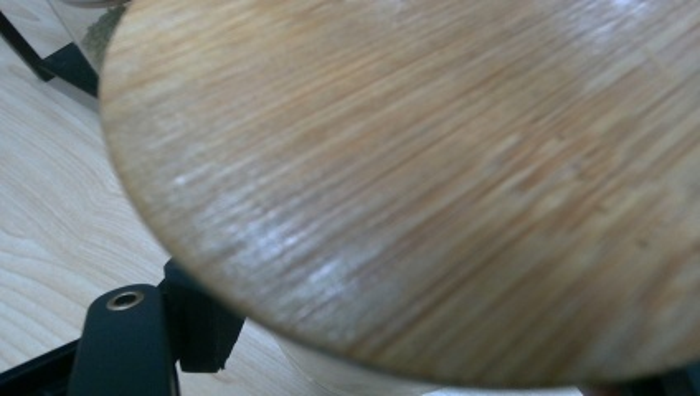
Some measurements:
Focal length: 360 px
1. distance camera point [75, 221]
A. 44.8cm
B. 5.4cm
C. 22.1cm
D. 10.9cm
C. 22.1cm
2. How far are point [93, 113] and point [250, 344] from each other?
A. 21.5cm
B. 42.6cm
A. 21.5cm
3. Let me know the depth of point [28, 266].
A. 12.7cm
B. 7.8cm
C. 20.6cm
D. 4.8cm
C. 20.6cm
